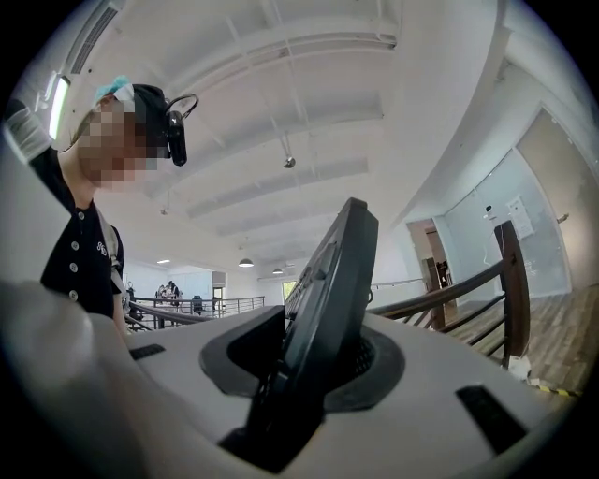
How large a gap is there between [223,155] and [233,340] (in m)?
3.29

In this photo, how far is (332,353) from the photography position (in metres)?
0.06

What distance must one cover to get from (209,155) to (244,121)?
1051 mm

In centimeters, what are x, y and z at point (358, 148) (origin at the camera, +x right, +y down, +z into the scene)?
(114.1, -183.2, 252.6)

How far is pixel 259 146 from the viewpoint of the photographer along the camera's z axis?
238.4 centimetres

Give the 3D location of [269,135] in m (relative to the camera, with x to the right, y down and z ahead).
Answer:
(-0.612, -1.858, 2.219)

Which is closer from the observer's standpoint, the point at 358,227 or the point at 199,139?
the point at 358,227

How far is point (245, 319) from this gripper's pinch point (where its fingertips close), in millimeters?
40

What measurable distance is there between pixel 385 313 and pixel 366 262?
729 mm

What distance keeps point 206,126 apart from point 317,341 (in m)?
3.11

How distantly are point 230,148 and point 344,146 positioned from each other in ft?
7.32

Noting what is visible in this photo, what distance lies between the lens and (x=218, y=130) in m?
1.93

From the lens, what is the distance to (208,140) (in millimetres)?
2048

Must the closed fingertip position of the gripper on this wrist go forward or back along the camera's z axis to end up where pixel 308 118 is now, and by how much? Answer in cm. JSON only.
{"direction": "forward", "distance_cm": 186.9}

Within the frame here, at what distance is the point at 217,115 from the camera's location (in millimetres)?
1677

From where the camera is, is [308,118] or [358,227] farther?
[308,118]

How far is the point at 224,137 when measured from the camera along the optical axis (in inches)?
82.30

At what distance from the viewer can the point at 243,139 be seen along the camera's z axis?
2.22 metres

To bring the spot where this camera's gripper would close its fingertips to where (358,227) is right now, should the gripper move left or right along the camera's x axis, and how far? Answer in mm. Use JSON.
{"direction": "right", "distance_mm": 44}

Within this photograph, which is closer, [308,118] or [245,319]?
[245,319]

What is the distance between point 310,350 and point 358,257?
58mm

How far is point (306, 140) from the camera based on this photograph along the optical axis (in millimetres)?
2369

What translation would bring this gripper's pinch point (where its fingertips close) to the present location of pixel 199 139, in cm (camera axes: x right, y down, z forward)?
(-189.4, -186.4, 187.6)

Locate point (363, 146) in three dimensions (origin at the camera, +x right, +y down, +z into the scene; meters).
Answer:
(1.227, -1.857, 2.477)

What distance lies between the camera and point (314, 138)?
2.34 metres
